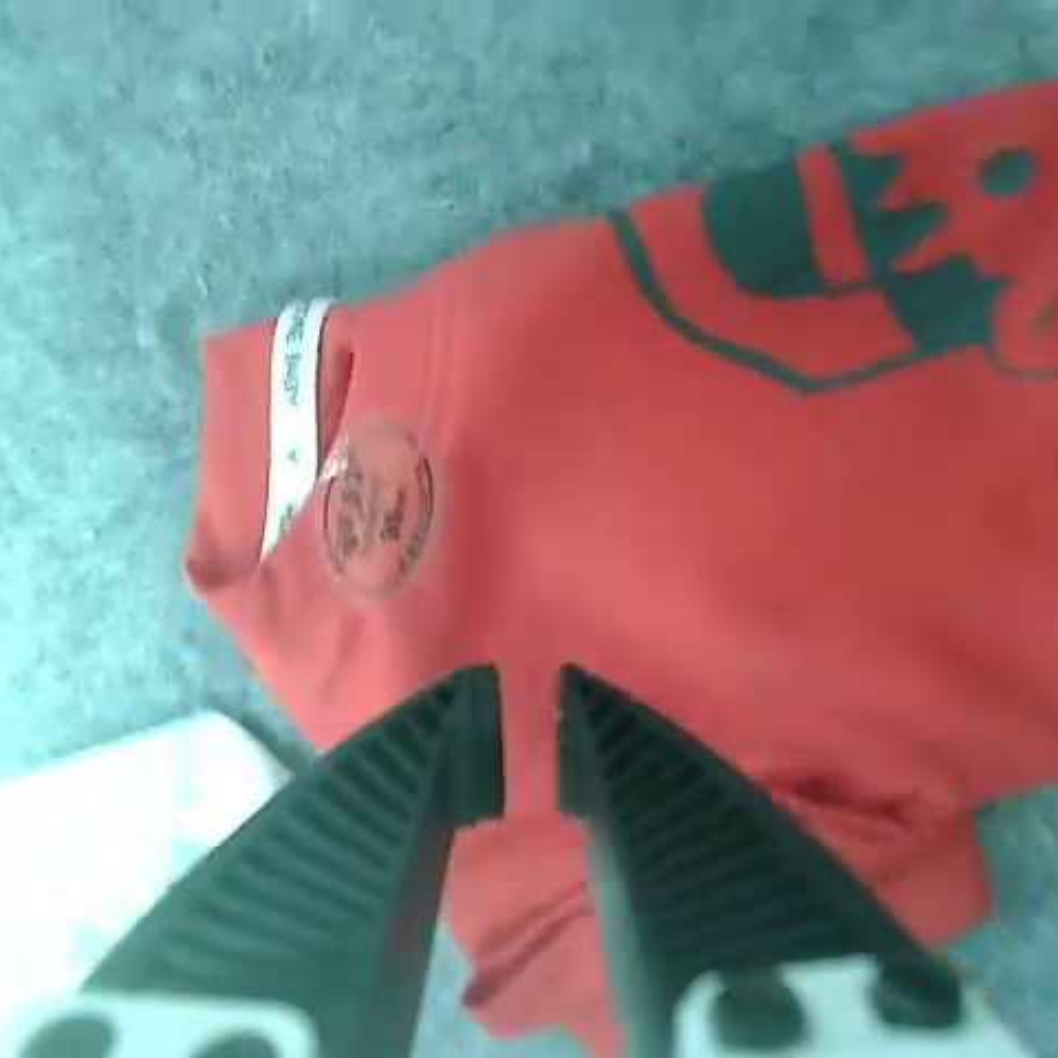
Does the collar fit in 1.3 centimetres of space side to side?
No
Estimate depth: the collar. A rough figure will do. Say it as you would aloud.
Twenty centimetres
how long is the collar actually, not in the image
A rough figure will do. Say it as you would aloud.
Five centimetres
